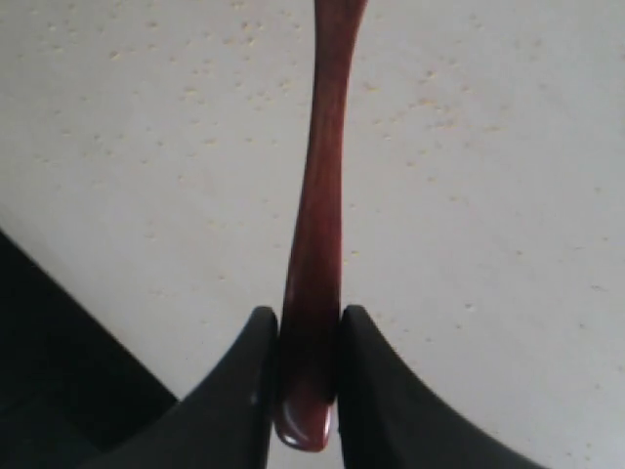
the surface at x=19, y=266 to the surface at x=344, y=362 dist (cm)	28.0
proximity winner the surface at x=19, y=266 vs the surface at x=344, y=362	surface at x=344, y=362
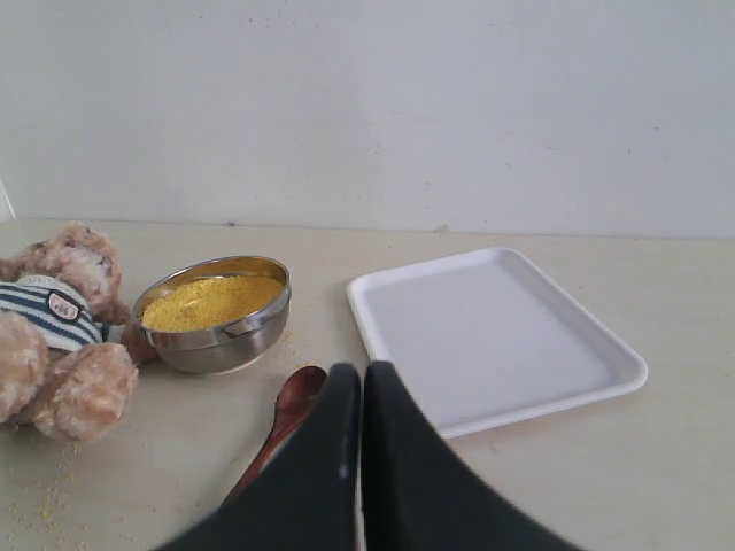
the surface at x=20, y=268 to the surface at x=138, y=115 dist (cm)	38.0
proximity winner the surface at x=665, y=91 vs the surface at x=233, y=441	surface at x=233, y=441
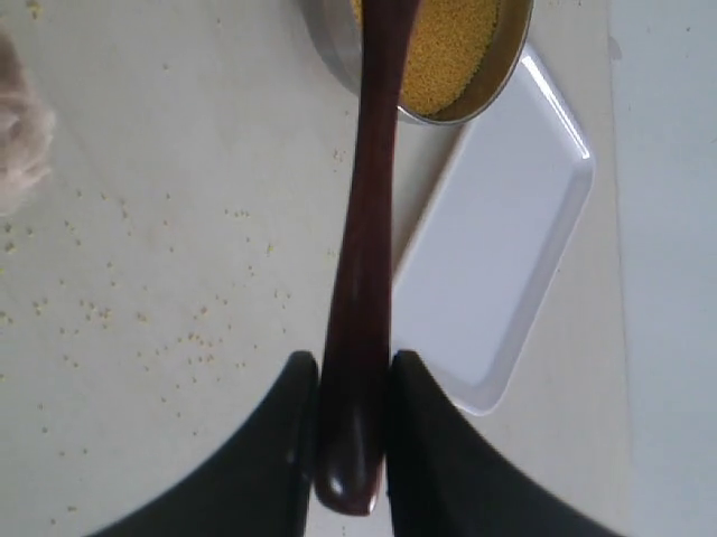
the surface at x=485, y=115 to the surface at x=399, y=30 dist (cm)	31.3
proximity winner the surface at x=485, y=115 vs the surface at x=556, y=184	surface at x=485, y=115
